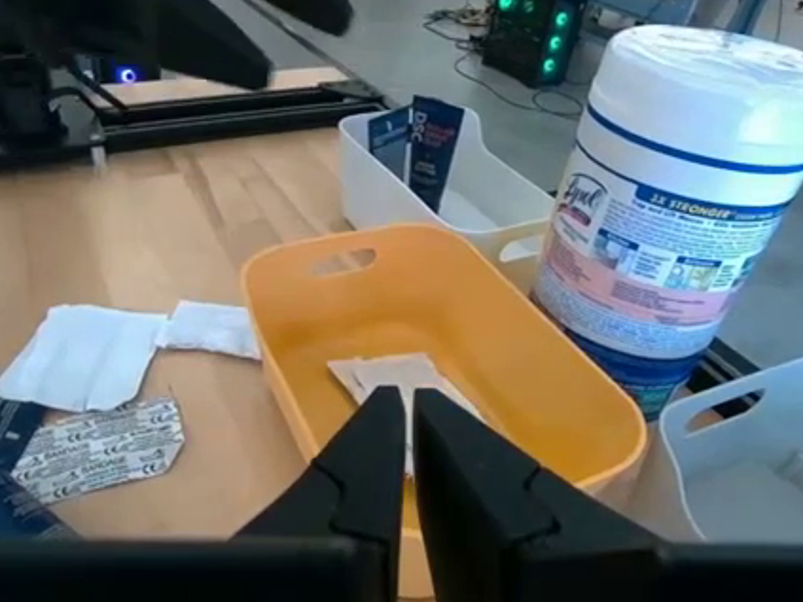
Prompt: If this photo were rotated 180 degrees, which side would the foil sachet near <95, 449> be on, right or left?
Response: right

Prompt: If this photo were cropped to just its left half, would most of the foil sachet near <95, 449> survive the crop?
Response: yes

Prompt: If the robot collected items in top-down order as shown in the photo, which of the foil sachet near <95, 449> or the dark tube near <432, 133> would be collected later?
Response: the foil sachet

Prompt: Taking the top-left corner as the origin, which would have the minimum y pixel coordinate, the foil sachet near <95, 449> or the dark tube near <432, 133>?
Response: the dark tube

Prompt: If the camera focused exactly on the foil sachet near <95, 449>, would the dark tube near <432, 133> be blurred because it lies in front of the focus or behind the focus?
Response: behind the focus

